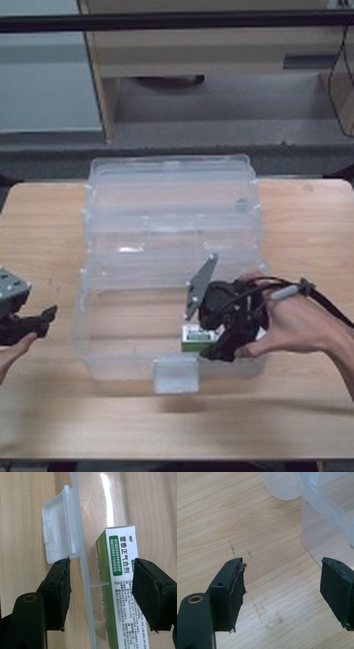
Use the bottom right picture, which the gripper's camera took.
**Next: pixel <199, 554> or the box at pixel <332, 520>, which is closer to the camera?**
The box at pixel <332, 520>.

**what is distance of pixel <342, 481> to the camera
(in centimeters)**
27.6 centimeters.

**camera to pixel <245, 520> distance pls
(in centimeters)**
26.6 centimeters.

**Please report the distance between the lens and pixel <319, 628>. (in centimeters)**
17.5 centimeters.

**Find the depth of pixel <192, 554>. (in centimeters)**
25.1 centimeters.

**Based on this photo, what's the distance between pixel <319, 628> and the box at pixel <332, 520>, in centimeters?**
11.8 centimeters.

